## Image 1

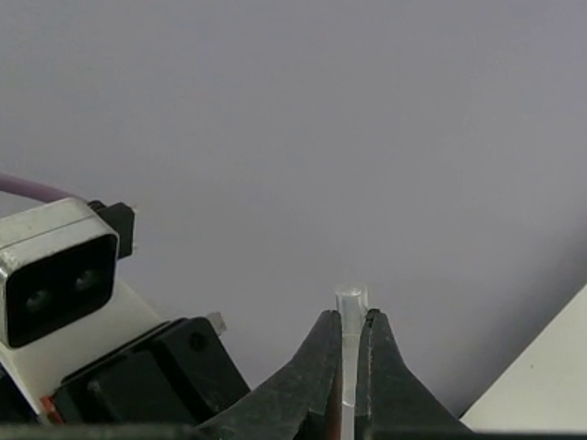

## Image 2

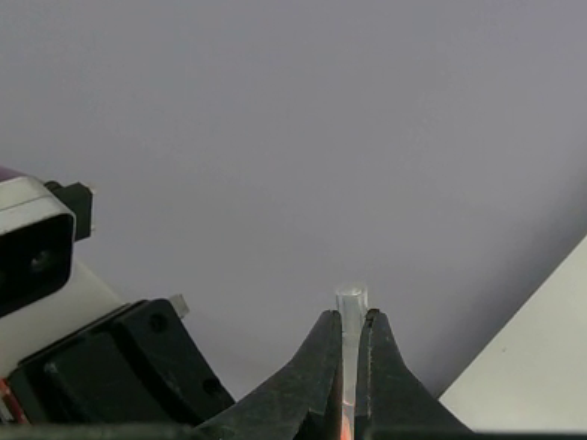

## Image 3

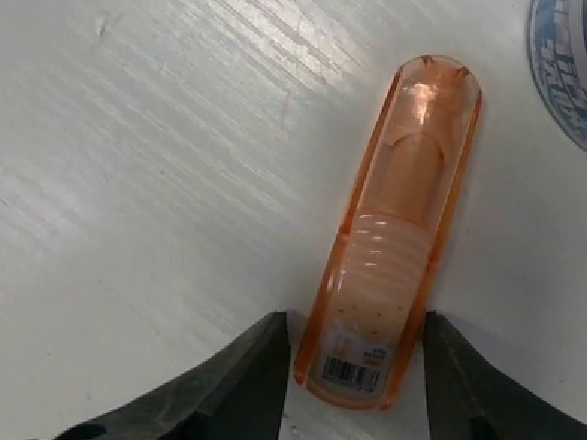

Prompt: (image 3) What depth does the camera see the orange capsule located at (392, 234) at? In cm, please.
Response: 13.4

